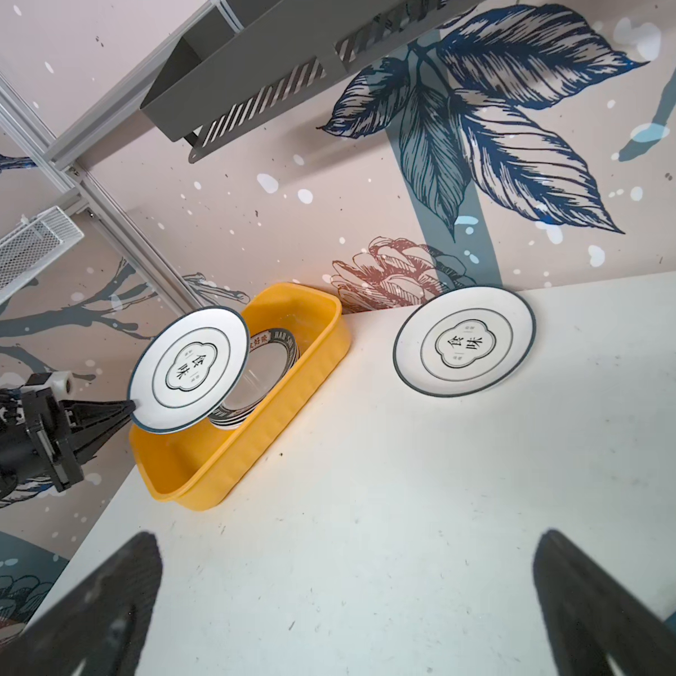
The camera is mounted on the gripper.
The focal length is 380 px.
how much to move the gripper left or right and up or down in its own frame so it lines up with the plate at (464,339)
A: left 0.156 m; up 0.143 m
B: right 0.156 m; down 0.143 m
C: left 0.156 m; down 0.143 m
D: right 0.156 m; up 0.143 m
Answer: B
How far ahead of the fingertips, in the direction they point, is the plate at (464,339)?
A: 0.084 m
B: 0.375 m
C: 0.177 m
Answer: B
